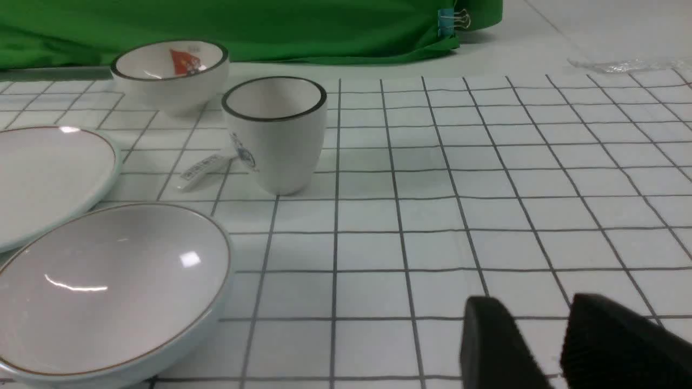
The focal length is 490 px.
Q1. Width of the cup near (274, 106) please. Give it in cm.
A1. Probably around 6.9 cm.

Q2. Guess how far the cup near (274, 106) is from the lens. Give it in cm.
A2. I'd say 40.5 cm.

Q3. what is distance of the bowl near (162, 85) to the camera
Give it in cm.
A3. About 46.4 cm from the camera.

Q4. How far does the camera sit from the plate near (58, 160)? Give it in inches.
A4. Maybe 16.9 in.

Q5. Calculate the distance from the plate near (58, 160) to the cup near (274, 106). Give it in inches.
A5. Approximately 7.8 in.

